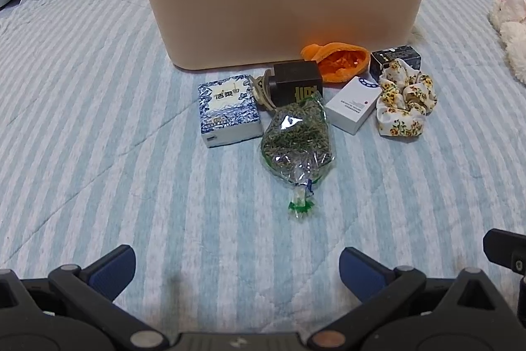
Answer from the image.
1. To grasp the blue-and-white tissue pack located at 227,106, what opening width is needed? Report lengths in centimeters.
Best guess: 5 centimeters.
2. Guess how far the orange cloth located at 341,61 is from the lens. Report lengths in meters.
The camera is 0.28 meters from the orange cloth located at 341,61.
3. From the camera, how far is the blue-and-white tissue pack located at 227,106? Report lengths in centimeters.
That's 25 centimeters.
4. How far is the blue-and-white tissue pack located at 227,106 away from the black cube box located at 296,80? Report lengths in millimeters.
My estimate is 62 millimeters.
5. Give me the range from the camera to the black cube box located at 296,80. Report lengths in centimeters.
25 centimeters from the camera.
